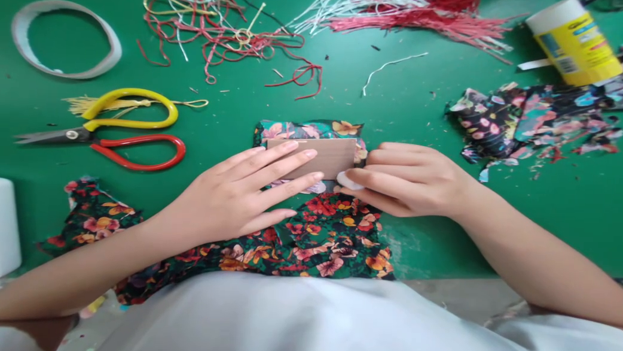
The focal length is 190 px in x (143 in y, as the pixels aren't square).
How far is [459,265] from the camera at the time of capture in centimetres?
28.8

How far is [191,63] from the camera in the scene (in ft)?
0.46

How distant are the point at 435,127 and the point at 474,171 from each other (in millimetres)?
78

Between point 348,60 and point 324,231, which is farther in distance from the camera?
point 324,231

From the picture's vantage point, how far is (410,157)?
0.17m

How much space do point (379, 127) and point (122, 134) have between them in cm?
25.4

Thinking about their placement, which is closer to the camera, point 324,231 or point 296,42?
point 296,42

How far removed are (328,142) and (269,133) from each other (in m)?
0.06

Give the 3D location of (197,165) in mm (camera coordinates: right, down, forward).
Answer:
(-118, -13, 178)

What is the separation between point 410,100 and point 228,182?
19.8 cm

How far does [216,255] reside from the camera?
8.50 inches

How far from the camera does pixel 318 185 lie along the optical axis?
210 mm

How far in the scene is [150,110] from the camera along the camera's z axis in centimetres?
14.8

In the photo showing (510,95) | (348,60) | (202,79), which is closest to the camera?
(202,79)

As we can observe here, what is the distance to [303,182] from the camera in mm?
187

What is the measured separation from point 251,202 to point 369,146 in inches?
5.38

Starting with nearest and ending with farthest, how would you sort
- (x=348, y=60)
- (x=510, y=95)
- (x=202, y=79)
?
(x=202, y=79) → (x=348, y=60) → (x=510, y=95)

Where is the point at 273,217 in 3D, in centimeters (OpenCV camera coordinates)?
(-3.9, 5.6, 19.4)

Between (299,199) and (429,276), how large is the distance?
21.0 cm

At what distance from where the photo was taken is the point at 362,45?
0.17 metres

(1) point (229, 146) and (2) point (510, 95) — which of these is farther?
(2) point (510, 95)

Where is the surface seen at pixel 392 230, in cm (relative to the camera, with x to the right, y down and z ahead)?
(8.6, 8.0, 24.9)

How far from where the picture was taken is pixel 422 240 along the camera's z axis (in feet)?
0.86
